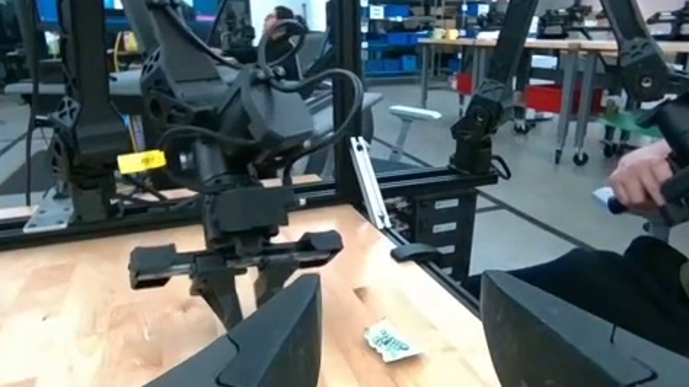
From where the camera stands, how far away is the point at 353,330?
426 millimetres

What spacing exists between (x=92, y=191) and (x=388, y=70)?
4.759m

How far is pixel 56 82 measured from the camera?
1025 mm

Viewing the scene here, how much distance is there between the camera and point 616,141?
388.9cm

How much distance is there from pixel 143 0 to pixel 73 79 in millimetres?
188

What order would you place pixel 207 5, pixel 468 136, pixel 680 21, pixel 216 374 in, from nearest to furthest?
pixel 216 374 < pixel 468 136 < pixel 207 5 < pixel 680 21

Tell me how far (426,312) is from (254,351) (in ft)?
1.330

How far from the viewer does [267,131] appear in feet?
1.227

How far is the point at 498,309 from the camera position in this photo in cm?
9.3

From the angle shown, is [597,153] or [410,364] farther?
[597,153]

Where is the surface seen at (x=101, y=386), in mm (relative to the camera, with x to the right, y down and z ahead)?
(-188, 150, 363)

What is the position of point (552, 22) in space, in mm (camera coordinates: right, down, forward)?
(1882, -1544, 4223)

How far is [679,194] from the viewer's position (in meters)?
0.498

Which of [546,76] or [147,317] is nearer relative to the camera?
[147,317]

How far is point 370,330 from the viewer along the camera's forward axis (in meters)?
0.419

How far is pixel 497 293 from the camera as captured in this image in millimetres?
94

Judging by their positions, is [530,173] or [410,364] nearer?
[410,364]

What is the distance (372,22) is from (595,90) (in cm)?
233.5

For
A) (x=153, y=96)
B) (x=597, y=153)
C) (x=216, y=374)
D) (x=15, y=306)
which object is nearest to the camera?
(x=216, y=374)

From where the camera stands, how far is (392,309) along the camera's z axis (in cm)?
45.9

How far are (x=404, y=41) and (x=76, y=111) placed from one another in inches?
191.13

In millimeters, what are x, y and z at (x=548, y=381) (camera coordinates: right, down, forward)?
(33, 31, 75)

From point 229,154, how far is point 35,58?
0.876 m
